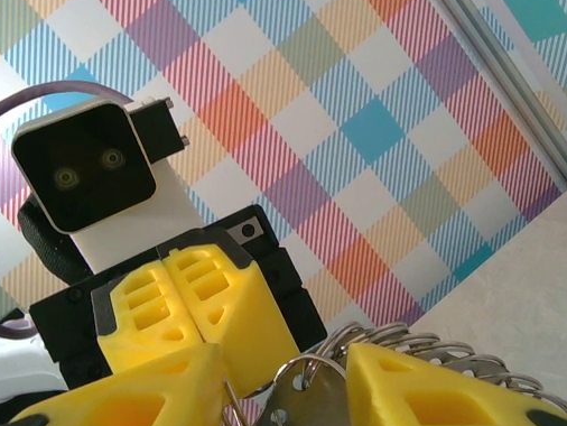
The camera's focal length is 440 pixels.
From the viewpoint of this photo, pixel (188, 93) is 72 cm away.
Pixel (555, 252) lies at roughly 67 cm from the camera.
In the real scene, pixel (555, 252) and pixel (59, 155) are separated by 72 cm, point to point.
The distance between the lens and pixel (221, 33) is 72 cm.
The range from the camera to pixel (11, 415) is 41 cm.
